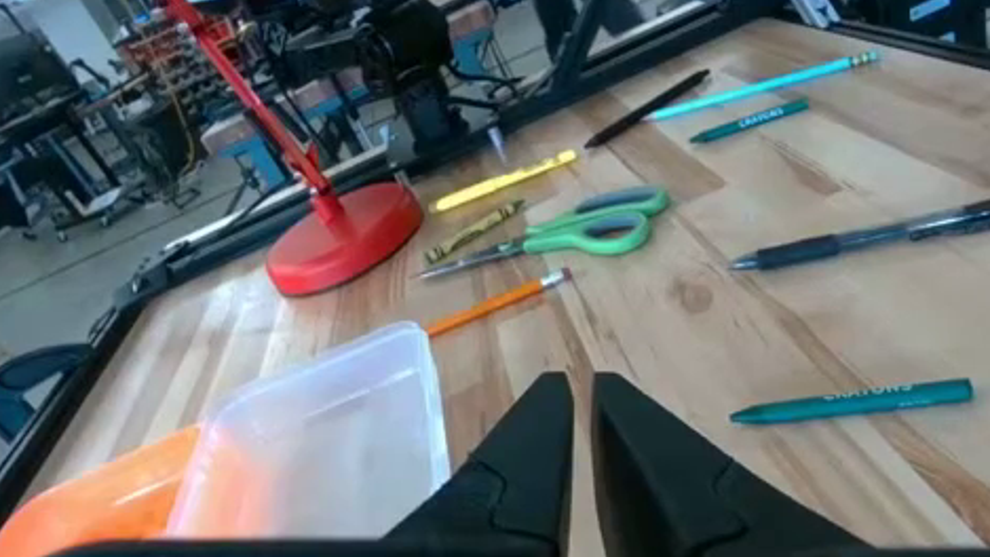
### How much approach distance remains between the fingertips and the black pen seen at (988, 214)?
A: 108 mm
B: 226 mm
B

### Side offset from my fingertips to the black pen seen at (988, 214)?
A: right: 214 mm
B: left: 214 mm
A

